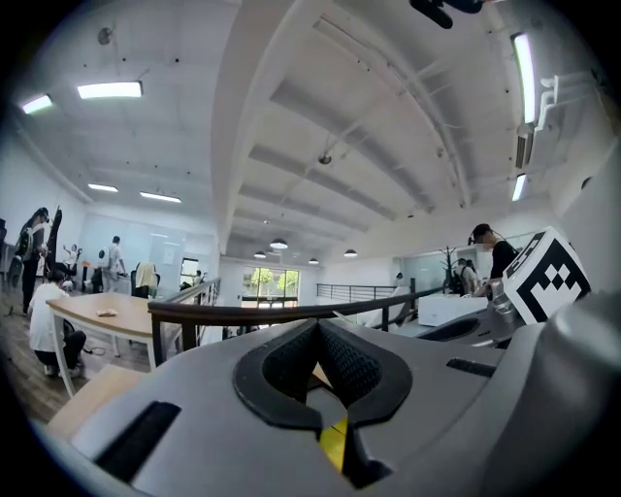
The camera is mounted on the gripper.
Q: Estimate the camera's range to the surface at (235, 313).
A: 0.54 meters.
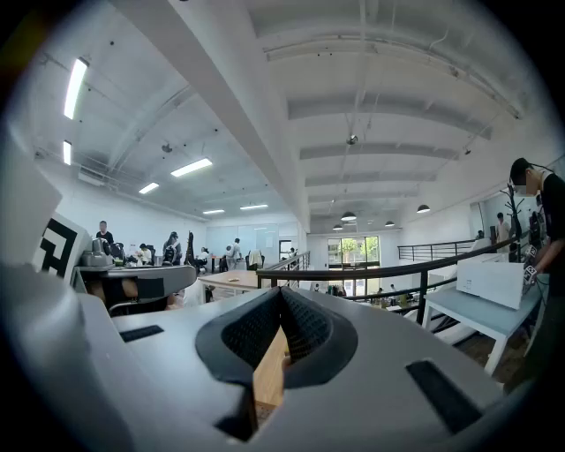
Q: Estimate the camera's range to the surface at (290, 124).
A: 2.39 meters.
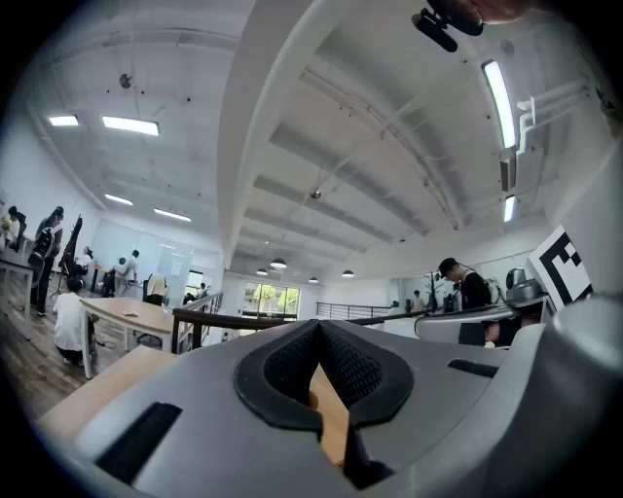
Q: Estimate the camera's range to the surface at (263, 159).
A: 2.69 meters.
